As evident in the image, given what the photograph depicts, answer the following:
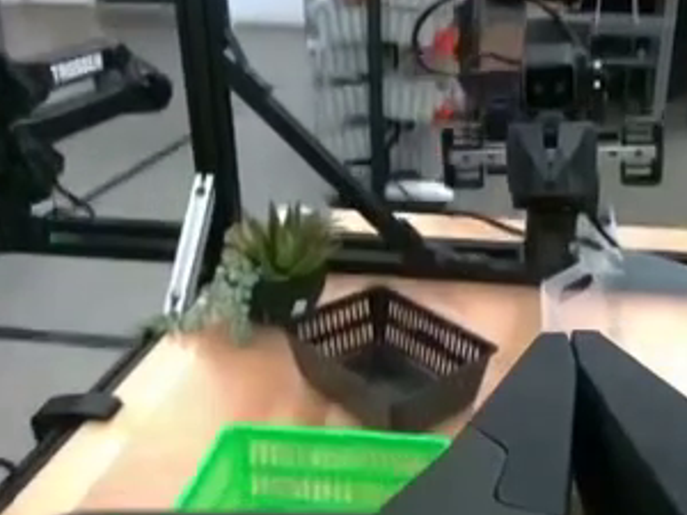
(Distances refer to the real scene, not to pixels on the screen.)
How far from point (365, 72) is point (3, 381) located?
1.52 metres

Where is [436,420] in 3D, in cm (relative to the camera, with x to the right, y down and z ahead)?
(7.2, 12.3, 56.2)

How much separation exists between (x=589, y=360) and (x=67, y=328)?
8.130ft

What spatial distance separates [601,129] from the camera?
0.58 meters

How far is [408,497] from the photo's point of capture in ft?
0.20

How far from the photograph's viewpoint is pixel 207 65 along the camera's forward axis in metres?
0.75

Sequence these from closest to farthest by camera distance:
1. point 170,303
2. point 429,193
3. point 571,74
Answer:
1. point 571,74
2. point 170,303
3. point 429,193

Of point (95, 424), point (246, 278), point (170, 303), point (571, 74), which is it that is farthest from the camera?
point (170, 303)

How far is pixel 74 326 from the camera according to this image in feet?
7.97

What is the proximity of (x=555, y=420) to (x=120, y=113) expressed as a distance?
1007 millimetres

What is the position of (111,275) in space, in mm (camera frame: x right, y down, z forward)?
(-772, 60, 2747)

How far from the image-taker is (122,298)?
8.509ft

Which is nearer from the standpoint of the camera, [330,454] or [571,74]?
[330,454]

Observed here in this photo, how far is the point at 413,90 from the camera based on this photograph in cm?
288.4

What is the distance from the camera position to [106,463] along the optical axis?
0.57 metres

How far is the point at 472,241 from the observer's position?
2.735ft

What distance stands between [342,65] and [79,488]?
2.40m

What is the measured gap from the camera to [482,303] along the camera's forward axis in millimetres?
741

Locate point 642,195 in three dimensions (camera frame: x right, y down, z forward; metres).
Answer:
(1.372, -0.283, 3.221)

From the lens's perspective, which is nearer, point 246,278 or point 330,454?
point 330,454

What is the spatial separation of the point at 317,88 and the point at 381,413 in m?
2.44

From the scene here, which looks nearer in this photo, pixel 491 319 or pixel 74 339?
pixel 491 319

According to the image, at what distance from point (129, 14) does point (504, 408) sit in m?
5.42
